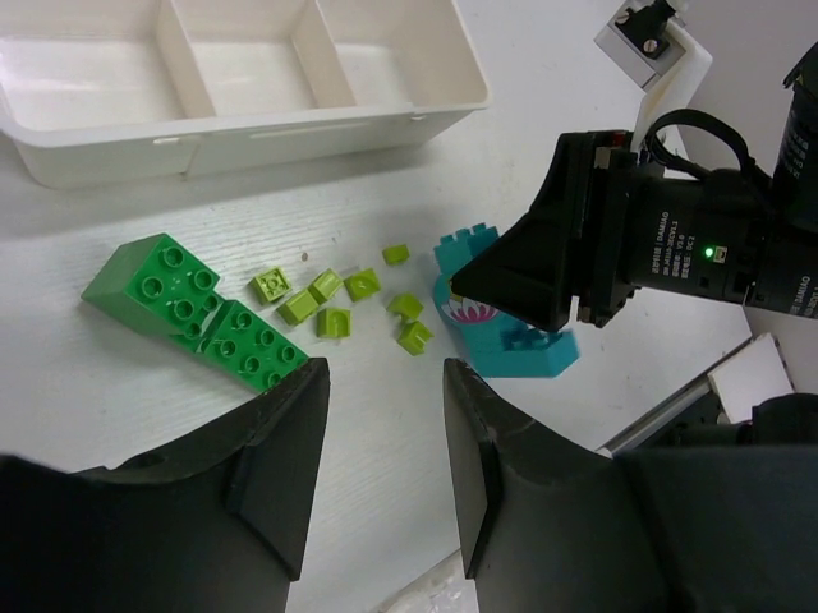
Would a gripper nudging the green brick near (151, 286) straight to the image's closest side edge push it left or right?
Answer: left
Gripper's leading side when heading for the green brick near (151, 286), camera view: right or left?
Answer: left
Cutting the print down the middle and keeping only the right piece, would you still have most of the white three-compartment tray near (120, 90)?
Answer: no
